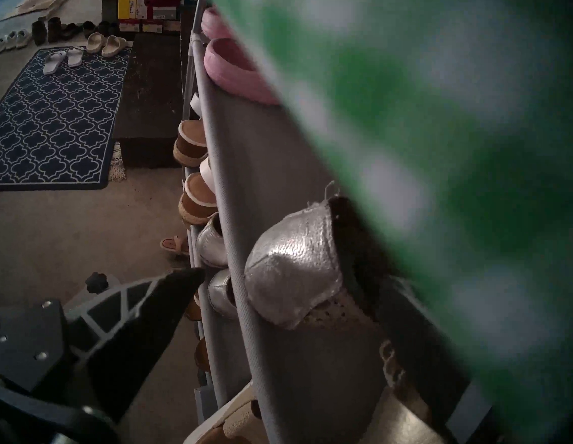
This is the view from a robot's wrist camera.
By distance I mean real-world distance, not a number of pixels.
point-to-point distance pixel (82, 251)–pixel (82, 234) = 3 inches
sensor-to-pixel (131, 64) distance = 42 inches
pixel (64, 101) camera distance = 39 inches
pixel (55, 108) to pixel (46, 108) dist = 2 inches
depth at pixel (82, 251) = 29 inches
